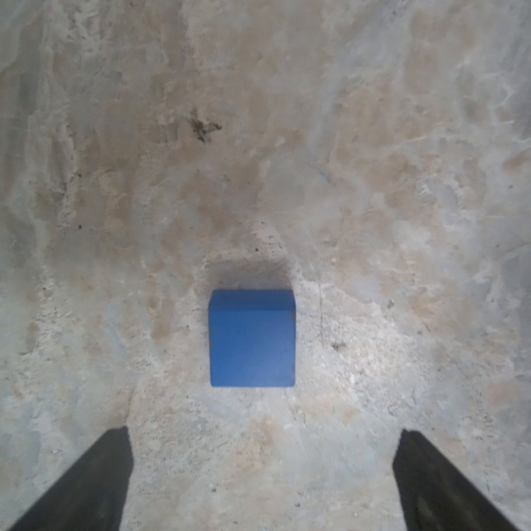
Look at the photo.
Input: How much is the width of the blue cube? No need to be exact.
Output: Approximately 30 millimeters
